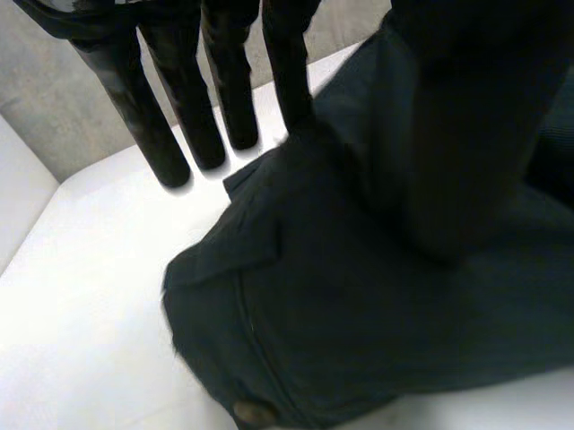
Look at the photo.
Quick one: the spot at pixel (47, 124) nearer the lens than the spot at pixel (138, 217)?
no
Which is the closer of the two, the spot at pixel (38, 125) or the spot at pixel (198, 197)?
the spot at pixel (198, 197)
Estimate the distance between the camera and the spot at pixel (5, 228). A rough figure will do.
45 centimeters
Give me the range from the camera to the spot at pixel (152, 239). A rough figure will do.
39 centimeters
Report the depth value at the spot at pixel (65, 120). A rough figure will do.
58 centimeters
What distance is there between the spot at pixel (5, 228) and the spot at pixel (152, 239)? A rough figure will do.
23 centimeters
